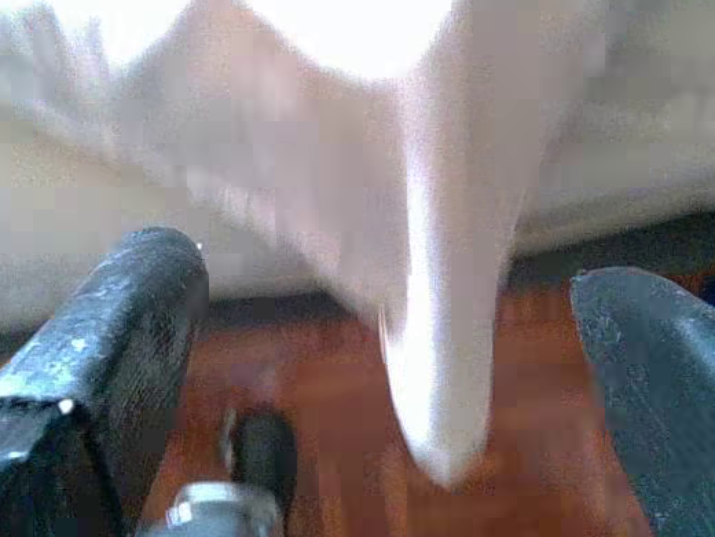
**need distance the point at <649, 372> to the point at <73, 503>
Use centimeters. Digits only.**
7.5

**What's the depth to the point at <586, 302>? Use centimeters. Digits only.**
9.7

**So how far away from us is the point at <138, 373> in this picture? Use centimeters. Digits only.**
6.7

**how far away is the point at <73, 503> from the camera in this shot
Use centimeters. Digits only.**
6.0

